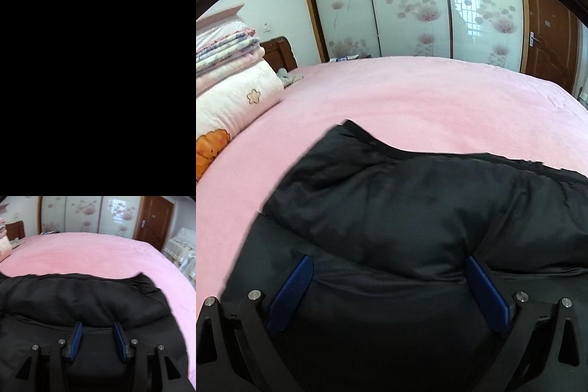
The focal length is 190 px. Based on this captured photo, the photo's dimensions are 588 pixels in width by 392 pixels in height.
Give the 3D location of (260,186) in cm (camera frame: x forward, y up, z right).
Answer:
(25.4, 1.8, -21.8)

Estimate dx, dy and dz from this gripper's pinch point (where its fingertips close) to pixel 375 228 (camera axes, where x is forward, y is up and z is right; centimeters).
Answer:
(1.8, 1.5, -0.8)

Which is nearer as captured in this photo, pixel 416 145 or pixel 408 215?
pixel 408 215

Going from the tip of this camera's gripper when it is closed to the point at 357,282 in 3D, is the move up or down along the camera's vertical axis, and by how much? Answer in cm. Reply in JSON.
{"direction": "down", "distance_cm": 2.6}

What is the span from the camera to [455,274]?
132 millimetres

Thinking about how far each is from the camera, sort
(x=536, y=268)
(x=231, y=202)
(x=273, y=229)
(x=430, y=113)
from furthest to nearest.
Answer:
(x=430, y=113) → (x=231, y=202) → (x=273, y=229) → (x=536, y=268)

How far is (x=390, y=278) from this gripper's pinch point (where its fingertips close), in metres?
0.024

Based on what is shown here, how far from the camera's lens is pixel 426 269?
0.132 metres

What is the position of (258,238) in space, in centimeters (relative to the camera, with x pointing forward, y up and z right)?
(15.8, -4.4, -14.2)

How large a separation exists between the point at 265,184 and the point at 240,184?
0.076 meters

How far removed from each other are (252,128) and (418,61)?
0.891 metres

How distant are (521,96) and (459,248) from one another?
66.4cm

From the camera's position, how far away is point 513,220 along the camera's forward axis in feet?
0.458

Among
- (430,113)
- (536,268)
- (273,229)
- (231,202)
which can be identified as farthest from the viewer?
(430,113)

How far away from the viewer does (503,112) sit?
0.363 metres

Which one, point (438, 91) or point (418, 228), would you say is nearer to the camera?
point (418, 228)

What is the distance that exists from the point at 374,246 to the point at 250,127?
2.033 feet

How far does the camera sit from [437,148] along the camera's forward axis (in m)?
0.269

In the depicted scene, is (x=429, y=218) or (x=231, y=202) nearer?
(x=429, y=218)

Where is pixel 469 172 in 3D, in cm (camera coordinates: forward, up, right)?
(17.1, 2.4, 7.5)

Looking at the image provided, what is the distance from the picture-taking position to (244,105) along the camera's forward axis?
465 mm

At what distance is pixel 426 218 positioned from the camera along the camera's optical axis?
146mm

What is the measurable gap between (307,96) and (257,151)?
1.090 feet

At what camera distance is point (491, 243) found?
0.138 m

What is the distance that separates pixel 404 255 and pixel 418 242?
0.049 feet

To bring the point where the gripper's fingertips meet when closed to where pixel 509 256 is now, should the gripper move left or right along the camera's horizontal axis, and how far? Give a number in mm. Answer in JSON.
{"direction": "right", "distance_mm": 106}

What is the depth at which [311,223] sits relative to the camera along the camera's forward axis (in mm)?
157
